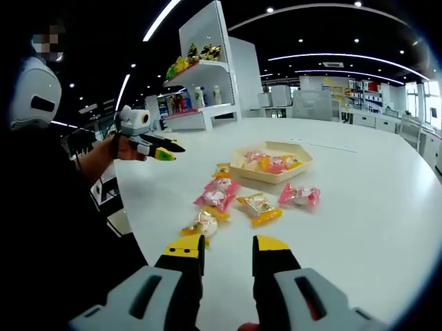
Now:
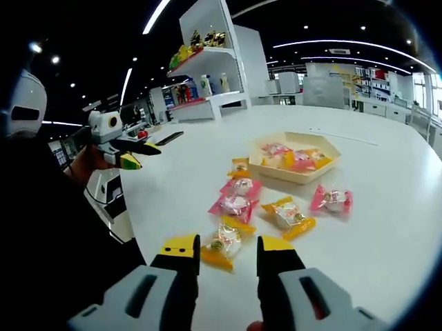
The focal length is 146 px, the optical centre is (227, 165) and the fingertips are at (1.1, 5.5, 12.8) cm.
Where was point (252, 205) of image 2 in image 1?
[229, 199]
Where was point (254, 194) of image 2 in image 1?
[232, 190]
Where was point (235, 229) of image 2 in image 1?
[212, 214]
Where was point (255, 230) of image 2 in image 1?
[229, 217]
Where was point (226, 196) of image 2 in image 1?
[208, 191]
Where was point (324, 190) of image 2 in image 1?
[292, 187]
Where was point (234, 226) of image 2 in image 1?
[212, 212]
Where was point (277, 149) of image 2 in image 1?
[255, 155]
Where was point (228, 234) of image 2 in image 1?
[206, 217]
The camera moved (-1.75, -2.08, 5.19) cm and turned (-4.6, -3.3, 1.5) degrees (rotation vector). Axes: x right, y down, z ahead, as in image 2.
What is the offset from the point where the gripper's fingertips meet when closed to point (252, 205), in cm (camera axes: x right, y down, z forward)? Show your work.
In image 1: (229, 199)
Lens distortion: too large to triangulate
Depth by eye ≈ 21.1 cm
Right of the camera ≈ 3.8 cm
Down from the camera ≈ 6.0 cm
From the fingertips = (right, down, depth) - fingertips = (3.8, 6.0, 21.1) - (1.1, 5.5, 12.8) = (2.7, 0.5, 8.3) cm
Between the fingers? no
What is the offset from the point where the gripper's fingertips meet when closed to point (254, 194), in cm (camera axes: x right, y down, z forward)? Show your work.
In image 1: (232, 190)
Lens distortion: small
Corrected for the turn = (232, 190) rotated by (4.6, 3.3, -1.5) degrees = (241, 178)
Disparity in y = 178 - 194 = -16 px
Pixels from centre = 178 - 165 = 13 px
Depth = (focal length × move down - pixels from centre × move ahead) / disparity = (146 × (-2.08) - 13 × 5.19) / (-16) = (-303.68 - 67.47) / (-16) = -371.15 / (-16) = 23.2 cm
Right of the camera = (x - centre x) × depth / focal length = (254 - 227) × 23.2 / 146 = 4.3 cm
Down from the camera = (y - centre y) × depth / focal length = (194 - 165) × 23.2 / 146 = 4.6 cm
From the fingertips = (right, down, depth) - fingertips = (4.3, 4.6, 23.2) - (1.1, 5.5, 12.8) = (3.2, -0.9, 10.4) cm
Between the fingers? no
